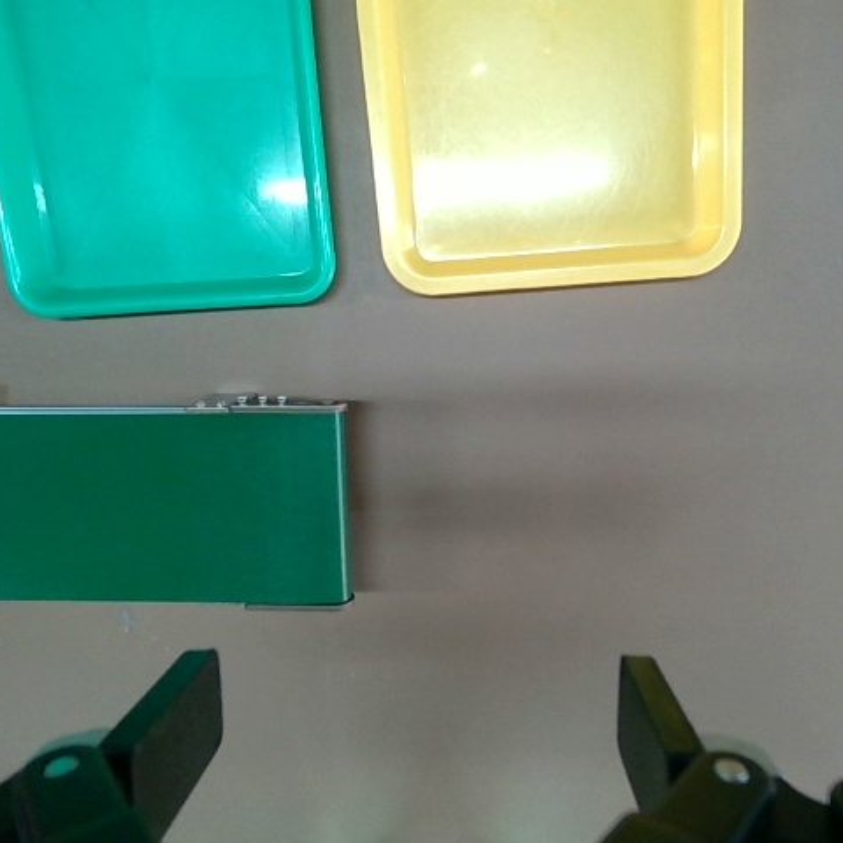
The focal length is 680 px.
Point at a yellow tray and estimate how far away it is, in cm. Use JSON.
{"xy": [555, 273], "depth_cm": 51.1}
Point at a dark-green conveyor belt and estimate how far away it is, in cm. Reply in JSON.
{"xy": [116, 501], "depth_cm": 50.2}
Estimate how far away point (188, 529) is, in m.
0.507
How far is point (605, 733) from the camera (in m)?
0.615
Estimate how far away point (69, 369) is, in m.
0.552
